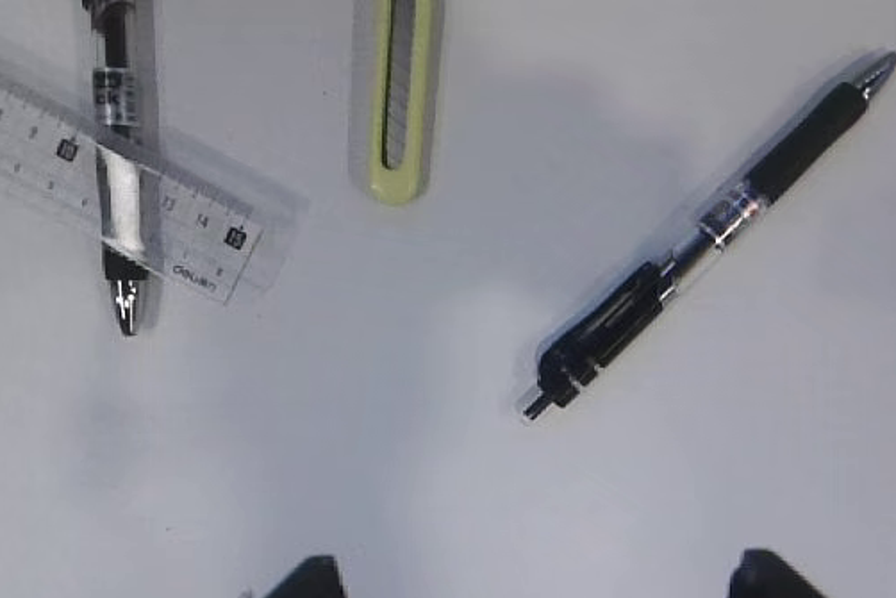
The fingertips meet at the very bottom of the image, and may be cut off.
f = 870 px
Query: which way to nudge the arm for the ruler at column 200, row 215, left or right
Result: left
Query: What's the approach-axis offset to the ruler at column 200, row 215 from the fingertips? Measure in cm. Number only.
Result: 14.7
